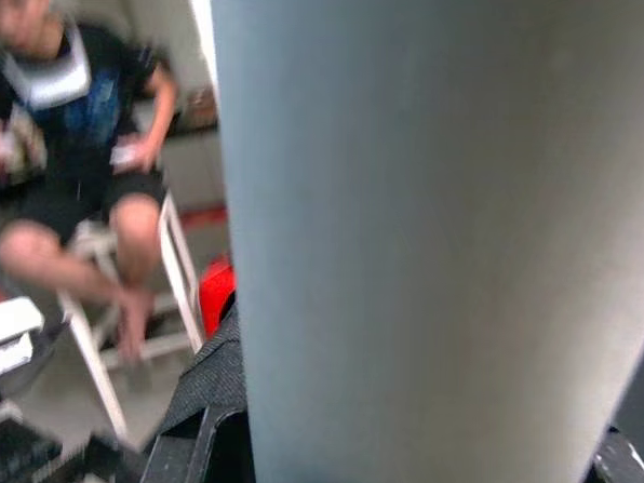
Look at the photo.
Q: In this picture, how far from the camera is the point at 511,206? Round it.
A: About 4 cm.
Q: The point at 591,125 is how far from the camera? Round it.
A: About 4 cm.
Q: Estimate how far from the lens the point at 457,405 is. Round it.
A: About 5 cm.
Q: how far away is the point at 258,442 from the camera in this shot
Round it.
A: About 6 cm.
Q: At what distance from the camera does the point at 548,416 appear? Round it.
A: About 5 cm.
